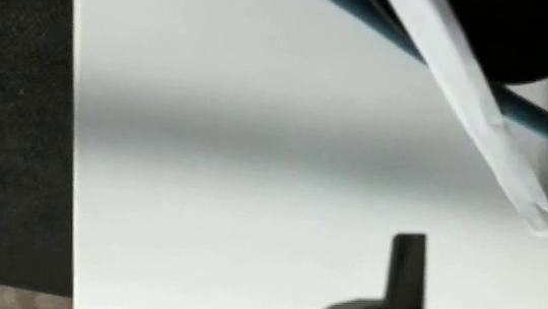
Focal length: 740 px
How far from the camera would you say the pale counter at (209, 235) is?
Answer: 365mm
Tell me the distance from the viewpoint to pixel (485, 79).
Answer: 226mm
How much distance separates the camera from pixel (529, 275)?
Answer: 348mm
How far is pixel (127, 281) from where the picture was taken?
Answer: 406mm
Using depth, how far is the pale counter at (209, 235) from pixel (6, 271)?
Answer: 1985mm
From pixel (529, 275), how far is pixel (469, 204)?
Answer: 62mm
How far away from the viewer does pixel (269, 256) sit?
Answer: 370mm
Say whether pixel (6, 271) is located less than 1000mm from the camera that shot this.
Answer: No
